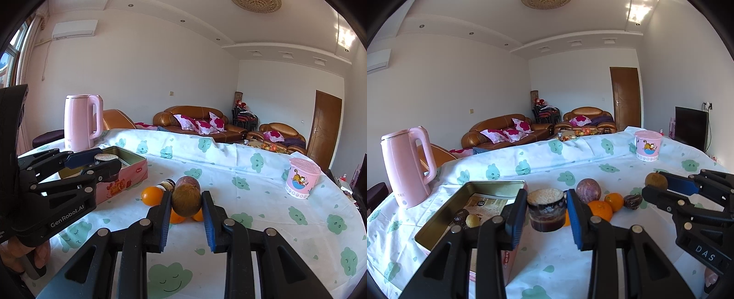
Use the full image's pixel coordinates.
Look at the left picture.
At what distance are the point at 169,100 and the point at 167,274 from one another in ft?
9.52

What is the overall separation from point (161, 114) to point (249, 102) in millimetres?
2915

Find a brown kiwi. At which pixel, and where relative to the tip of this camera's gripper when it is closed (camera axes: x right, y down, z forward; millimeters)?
(186,202), offset (0, -2, -22)

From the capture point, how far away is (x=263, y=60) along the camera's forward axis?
121.58 inches

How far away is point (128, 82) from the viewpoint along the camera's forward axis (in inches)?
80.05

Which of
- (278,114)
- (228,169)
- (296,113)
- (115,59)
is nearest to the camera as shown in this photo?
(228,169)

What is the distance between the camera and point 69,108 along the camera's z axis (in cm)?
36.9

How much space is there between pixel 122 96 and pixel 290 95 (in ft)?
13.56

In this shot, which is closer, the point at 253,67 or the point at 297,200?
the point at 297,200

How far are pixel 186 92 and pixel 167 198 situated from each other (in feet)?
10.33

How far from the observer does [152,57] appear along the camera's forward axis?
2.10 meters

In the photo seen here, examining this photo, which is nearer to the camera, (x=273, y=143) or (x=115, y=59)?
(x=115, y=59)

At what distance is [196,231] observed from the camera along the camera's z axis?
0.635 ft

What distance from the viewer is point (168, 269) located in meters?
0.13

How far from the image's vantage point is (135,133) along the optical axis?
1.632 feet

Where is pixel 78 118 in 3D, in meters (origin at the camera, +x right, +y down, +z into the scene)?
(-0.393, -0.148, 0.396)

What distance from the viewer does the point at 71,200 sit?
73mm

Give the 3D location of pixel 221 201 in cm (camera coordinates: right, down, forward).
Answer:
(7.2, 8.6, 26.4)
